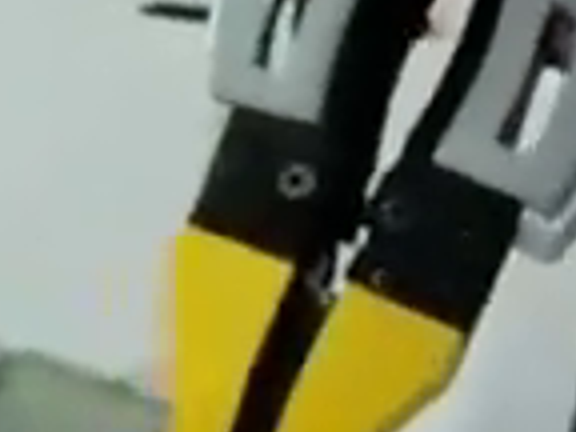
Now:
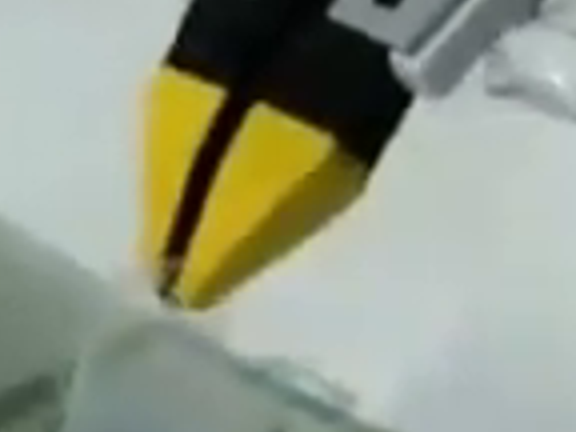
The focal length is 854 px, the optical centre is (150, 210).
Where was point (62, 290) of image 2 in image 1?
out of view
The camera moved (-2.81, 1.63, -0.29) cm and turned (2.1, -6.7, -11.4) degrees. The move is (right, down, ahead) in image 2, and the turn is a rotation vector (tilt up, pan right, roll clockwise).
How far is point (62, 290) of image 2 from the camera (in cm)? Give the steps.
Same point in image 1: out of view, so can't triangulate
Depth ≈ 33.4 cm
